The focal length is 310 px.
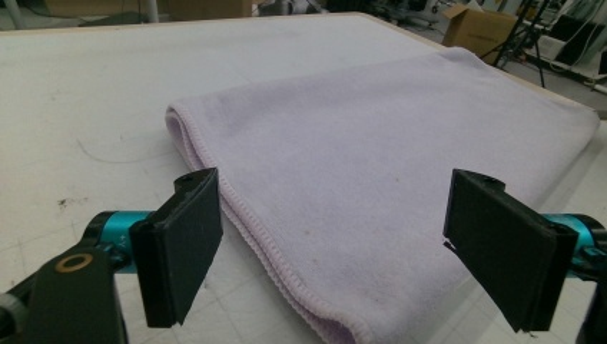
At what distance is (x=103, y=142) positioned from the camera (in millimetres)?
197

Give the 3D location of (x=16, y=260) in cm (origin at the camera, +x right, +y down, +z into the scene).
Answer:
(-12.3, 3.8, 13.2)

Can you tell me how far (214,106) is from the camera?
0.698ft

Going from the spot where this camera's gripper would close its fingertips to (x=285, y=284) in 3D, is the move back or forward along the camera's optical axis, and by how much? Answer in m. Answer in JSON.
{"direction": "forward", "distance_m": 0.020}

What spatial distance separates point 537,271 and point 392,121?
0.23 metres

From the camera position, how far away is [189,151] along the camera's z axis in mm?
189

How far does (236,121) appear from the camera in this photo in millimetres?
218

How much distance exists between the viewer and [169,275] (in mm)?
64

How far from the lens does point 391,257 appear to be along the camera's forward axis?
16.3cm

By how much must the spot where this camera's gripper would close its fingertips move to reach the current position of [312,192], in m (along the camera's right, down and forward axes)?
(-0.004, 0.005, 0.079)

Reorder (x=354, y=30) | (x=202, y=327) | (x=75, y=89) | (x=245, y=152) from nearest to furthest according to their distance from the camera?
(x=202, y=327)
(x=245, y=152)
(x=75, y=89)
(x=354, y=30)

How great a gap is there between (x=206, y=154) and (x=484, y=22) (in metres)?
2.85

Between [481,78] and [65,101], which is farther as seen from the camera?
[481,78]

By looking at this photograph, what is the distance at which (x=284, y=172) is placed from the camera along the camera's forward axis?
202 millimetres

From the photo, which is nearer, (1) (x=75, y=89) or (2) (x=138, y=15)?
(1) (x=75, y=89)

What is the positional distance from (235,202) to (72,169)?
0.10 metres

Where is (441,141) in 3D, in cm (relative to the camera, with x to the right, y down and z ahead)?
(11.7, -2.6, 26.4)

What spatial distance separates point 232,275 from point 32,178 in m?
0.12

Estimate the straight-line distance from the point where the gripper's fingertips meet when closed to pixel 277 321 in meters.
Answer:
0.06

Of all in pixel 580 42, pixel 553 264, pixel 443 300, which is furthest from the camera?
pixel 580 42

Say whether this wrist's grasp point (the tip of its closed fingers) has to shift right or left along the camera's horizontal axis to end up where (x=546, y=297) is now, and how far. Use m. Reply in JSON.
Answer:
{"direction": "right", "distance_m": 0.040}

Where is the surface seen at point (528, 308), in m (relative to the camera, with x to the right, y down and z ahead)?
(0.047, 0.029, 0.065)

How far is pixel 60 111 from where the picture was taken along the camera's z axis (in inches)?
8.45

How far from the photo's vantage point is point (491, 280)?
0.08m

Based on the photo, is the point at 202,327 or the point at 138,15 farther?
the point at 138,15

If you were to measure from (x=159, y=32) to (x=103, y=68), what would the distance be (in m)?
0.11

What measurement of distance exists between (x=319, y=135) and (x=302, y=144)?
0.064 ft
